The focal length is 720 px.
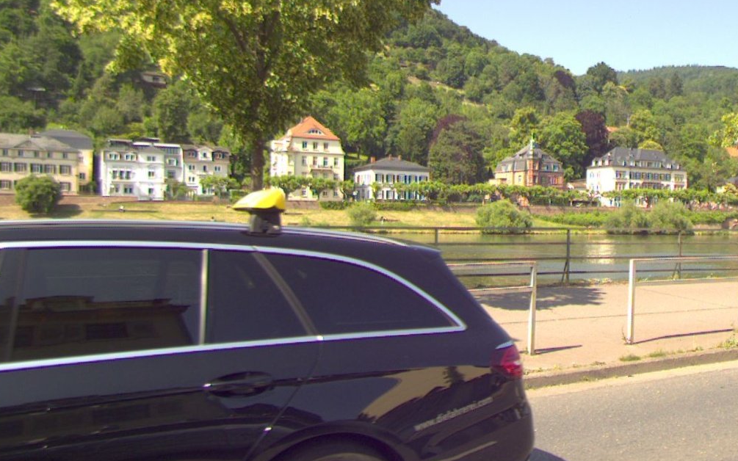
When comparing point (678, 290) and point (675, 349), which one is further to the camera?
point (678, 290)

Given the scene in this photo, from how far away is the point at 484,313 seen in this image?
327 cm

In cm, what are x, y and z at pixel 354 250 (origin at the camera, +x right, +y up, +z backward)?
(-5, -8, -300)

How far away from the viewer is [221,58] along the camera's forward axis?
973 cm

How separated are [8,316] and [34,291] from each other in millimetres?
288

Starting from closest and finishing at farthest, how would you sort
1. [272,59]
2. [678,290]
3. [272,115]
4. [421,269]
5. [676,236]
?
[421,269] → [272,59] → [272,115] → [678,290] → [676,236]

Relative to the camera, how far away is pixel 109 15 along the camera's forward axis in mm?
9412

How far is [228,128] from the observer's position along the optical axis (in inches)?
476

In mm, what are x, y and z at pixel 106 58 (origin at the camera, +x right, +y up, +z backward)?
(-3330, 2147, -10106)

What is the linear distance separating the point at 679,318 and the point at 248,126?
6334 millimetres

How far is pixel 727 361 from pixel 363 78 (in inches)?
272

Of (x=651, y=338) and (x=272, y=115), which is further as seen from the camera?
(x=272, y=115)

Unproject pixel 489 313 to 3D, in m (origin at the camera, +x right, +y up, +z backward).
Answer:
(0.55, -0.37, -3.28)

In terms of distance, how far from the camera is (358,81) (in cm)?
1171

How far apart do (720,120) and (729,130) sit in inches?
28.0

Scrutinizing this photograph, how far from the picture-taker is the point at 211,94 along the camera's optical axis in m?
10.1

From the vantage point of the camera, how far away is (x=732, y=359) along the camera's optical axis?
23.7 ft

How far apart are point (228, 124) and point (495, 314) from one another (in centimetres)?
974

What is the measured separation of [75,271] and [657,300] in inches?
385

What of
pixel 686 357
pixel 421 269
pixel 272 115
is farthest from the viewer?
pixel 272 115

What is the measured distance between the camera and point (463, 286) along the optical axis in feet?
10.6

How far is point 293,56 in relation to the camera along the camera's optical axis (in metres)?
9.34
